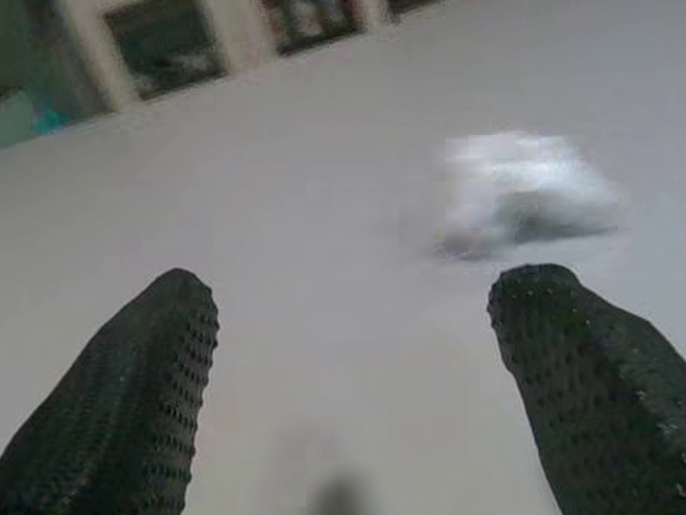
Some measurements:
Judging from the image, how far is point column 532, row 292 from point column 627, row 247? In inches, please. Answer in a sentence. A string stretched from point column 532, row 292 to point column 627, row 247 would measure 5.5 inches.
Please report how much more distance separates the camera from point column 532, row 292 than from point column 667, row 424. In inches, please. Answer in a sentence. Depth-wise, point column 532, row 292 exceeds point column 667, row 424 by 1.1 inches.
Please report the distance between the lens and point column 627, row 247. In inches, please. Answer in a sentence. Point column 627, row 247 is at a depth of 8.3 inches.
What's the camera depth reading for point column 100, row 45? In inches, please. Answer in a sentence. The camera is separated from point column 100, row 45 by 43.9 inches.
